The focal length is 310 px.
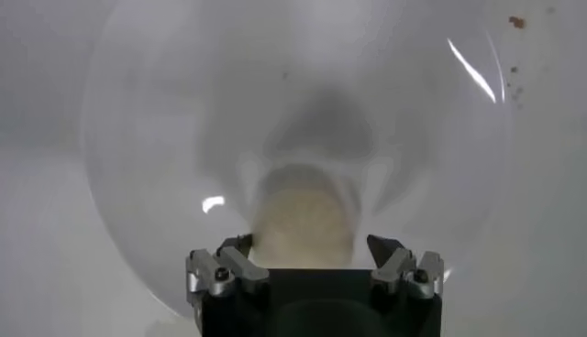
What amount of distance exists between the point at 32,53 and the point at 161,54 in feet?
0.318

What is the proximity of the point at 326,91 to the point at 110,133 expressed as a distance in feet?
0.531

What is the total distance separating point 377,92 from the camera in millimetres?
243

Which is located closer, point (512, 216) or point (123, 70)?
point (123, 70)

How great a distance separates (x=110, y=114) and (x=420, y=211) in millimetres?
252

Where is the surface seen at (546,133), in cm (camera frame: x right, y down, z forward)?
(22.1, -3.4, 26.7)

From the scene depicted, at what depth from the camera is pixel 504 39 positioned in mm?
254

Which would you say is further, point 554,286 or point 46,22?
point 554,286

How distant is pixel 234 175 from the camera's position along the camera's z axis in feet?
0.793

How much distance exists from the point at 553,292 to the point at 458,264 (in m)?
0.104

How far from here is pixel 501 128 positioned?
9.89 inches

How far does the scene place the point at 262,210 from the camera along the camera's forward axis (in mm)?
243

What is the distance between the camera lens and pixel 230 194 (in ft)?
0.797

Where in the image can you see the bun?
(303, 224)

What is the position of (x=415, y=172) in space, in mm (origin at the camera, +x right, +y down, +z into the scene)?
(99, 0, 253)

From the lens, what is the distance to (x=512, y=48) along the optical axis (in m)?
0.256

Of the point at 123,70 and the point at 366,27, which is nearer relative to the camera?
the point at 123,70

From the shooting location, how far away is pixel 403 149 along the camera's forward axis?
25.0 centimetres
